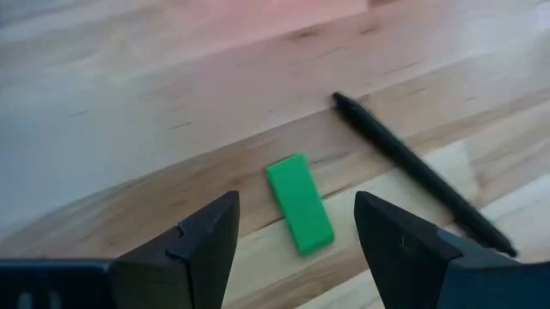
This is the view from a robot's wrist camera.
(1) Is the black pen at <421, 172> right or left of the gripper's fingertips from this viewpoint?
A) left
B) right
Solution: B
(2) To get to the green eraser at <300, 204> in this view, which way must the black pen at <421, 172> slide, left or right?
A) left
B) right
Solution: A
